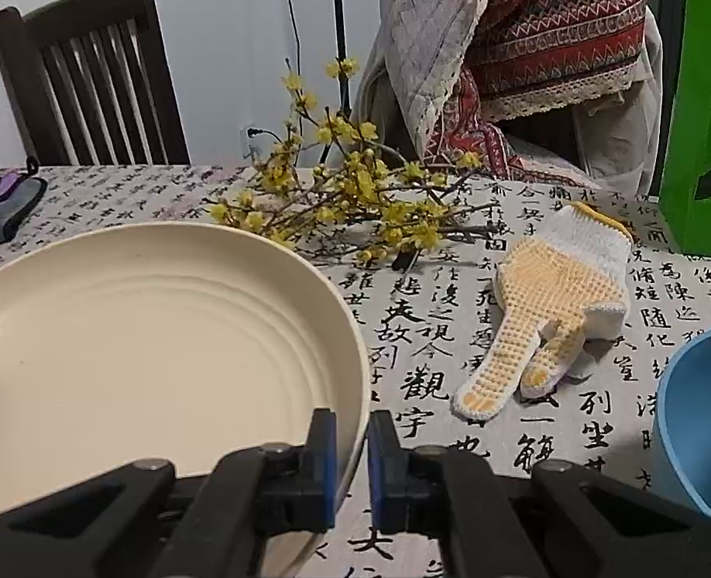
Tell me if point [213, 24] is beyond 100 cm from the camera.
yes
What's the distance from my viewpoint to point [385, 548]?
24.6 cm
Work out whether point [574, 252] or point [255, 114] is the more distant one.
point [255, 114]
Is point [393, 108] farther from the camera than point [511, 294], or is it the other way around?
point [393, 108]
